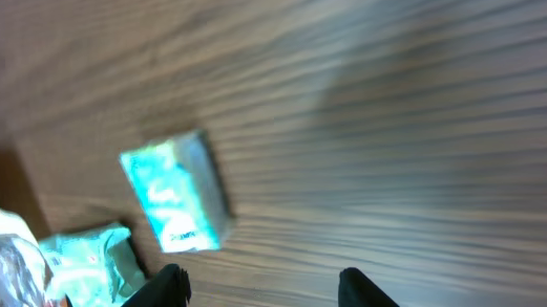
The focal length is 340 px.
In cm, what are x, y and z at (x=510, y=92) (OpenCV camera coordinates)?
(10.6, -2.7, 15.2)

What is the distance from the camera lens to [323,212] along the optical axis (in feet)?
0.681

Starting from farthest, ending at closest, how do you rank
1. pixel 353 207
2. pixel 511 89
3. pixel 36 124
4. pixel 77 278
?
pixel 77 278
pixel 36 124
pixel 353 207
pixel 511 89

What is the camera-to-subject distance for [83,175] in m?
0.271

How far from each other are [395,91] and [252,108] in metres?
0.079

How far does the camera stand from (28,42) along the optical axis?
0.240 metres

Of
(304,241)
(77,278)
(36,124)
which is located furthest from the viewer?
(77,278)

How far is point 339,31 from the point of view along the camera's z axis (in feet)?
0.550

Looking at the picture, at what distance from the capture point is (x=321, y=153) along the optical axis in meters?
0.194

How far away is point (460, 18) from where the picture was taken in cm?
14.9

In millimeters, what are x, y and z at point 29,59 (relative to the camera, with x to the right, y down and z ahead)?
(-178, -69, 246)

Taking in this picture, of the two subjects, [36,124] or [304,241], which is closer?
[304,241]

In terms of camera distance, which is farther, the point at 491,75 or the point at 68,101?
the point at 68,101

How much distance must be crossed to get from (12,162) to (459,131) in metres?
0.350

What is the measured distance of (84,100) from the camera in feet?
0.794

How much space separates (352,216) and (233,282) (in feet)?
0.369

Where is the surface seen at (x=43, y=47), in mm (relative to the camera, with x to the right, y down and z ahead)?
(-162, -74, 237)

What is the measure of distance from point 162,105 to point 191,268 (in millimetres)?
132

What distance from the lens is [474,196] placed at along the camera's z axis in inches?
6.85

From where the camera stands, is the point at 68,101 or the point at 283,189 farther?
the point at 68,101

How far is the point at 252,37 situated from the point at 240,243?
0.139 m

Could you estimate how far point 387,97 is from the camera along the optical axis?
171mm

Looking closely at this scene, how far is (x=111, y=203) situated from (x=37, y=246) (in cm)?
10.4
